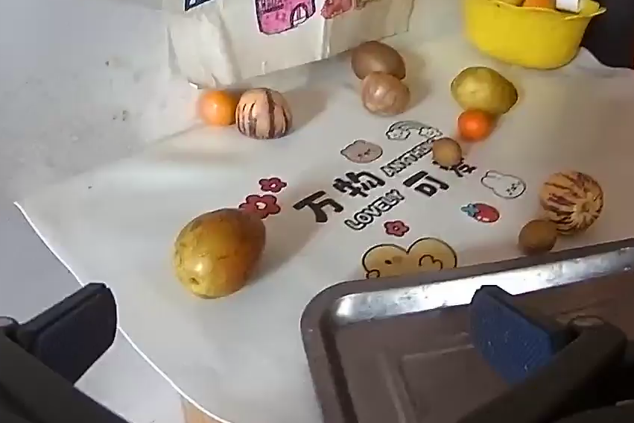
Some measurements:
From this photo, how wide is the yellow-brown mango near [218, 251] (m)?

0.056m.

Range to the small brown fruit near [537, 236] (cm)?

38.5cm.

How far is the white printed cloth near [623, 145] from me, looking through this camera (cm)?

53.9cm.

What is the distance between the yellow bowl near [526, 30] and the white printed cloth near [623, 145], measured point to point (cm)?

19.8cm.

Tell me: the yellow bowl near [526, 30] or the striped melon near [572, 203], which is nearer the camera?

The striped melon.

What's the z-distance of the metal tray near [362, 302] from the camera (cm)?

32.7cm.

